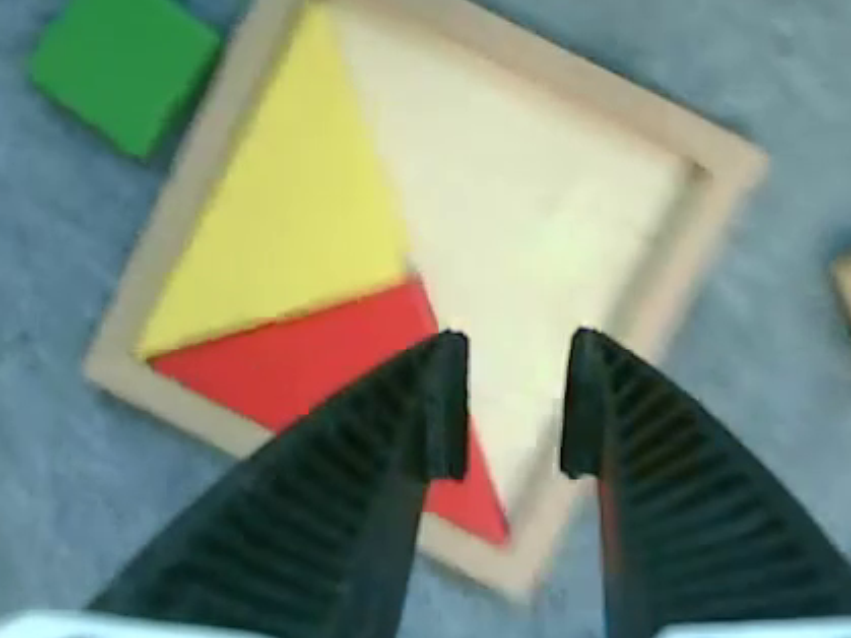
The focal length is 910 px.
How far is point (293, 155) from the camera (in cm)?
21.5
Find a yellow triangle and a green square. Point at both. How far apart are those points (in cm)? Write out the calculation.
Yellow triangle: pixel (297, 232), depth ~ 21.5 cm
Green square: pixel (122, 55), depth ~ 21.6 cm
Difference in the image plane ~ 5.8 cm
Depth difference = 21.6 - 21.5 = 0.1 cm
Distance = sqrt(difference in the image plane**2 + depth difference**2) = sqrt(5.8**2 + 0.1**2) = 5.8 cm
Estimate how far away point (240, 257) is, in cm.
21.6
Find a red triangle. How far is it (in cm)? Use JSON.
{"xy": [271, 370], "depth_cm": 21.6}
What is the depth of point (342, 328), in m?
0.215
